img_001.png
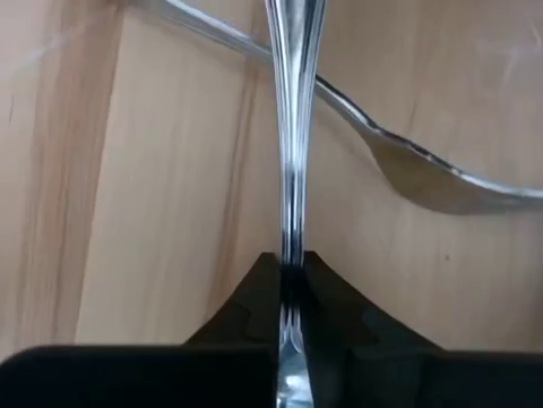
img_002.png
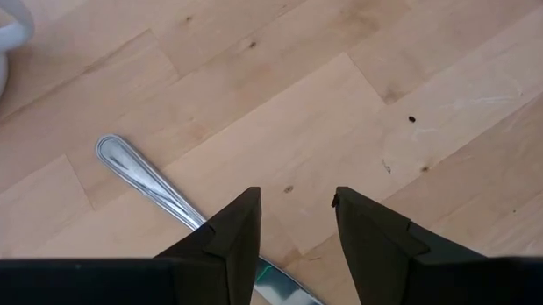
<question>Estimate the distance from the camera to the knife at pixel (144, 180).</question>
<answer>about 182 millimeters</answer>
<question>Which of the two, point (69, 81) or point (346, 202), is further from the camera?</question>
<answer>point (69, 81)</answer>
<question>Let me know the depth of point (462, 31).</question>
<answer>about 188 millimeters</answer>
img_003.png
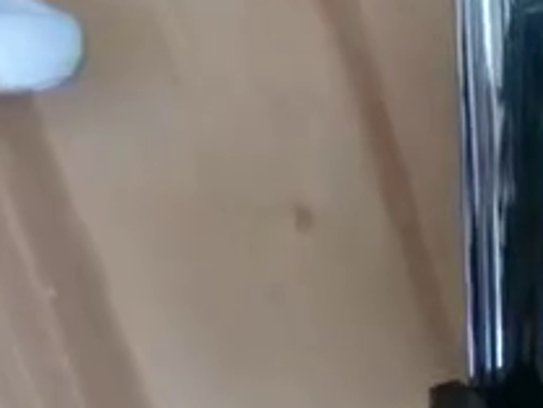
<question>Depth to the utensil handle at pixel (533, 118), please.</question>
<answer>about 100 millimeters</answer>
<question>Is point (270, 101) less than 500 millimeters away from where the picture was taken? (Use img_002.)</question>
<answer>yes</answer>
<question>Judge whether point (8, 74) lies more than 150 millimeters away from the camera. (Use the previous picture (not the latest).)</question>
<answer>yes</answer>
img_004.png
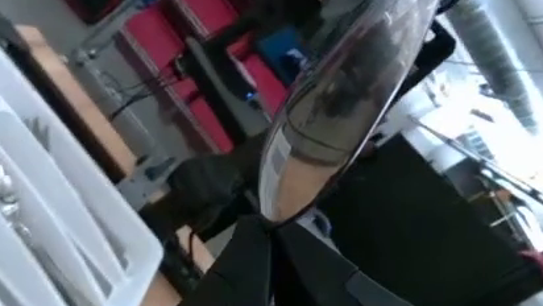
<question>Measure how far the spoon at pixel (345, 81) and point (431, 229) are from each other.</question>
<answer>about 3953 millimeters</answer>
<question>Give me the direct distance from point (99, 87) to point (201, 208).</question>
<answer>about 2022 millimeters</answer>
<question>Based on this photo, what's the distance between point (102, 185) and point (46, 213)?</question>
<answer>about 108 millimeters</answer>
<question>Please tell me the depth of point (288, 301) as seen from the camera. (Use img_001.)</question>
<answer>about 93 millimeters</answer>
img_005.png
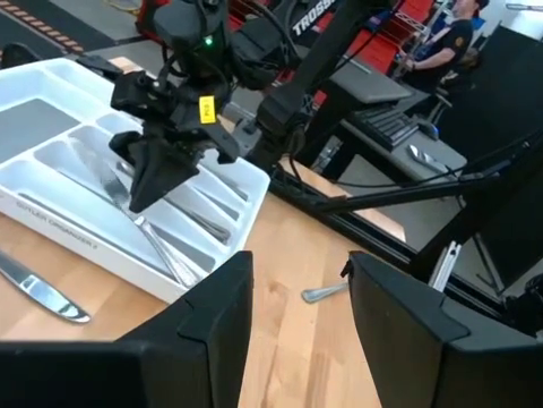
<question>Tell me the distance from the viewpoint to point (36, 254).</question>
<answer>about 365 millimeters</answer>
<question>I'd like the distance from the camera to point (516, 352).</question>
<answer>about 45 millimeters</answer>
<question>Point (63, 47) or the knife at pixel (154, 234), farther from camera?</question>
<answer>point (63, 47)</answer>
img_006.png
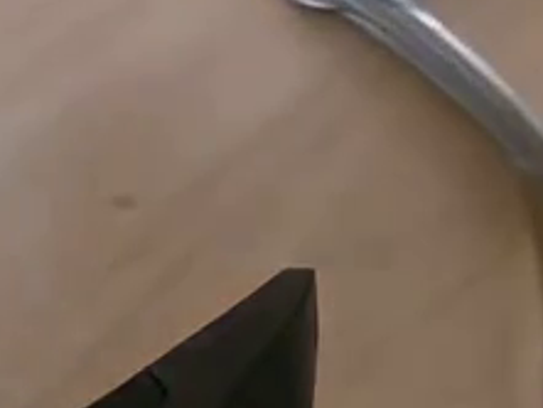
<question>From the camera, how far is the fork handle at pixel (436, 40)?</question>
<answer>about 142 millimeters</answer>
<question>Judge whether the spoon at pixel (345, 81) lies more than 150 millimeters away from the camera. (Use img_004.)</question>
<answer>no</answer>
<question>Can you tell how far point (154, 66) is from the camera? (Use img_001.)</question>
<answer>about 91 millimeters</answer>
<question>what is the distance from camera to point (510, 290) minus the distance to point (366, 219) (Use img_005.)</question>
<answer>about 2051 millimeters</answer>
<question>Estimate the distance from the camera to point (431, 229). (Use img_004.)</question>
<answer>about 3748 millimeters</answer>
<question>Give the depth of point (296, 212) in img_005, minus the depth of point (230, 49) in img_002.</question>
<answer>474 millimeters</answer>
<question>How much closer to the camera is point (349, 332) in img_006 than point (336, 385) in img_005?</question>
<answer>283 millimeters</answer>
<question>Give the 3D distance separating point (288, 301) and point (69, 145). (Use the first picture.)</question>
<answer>about 69 millimeters</answer>
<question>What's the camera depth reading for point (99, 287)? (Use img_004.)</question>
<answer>about 470 millimeters</answer>
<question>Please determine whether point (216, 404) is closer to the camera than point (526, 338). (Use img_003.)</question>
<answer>no</answer>
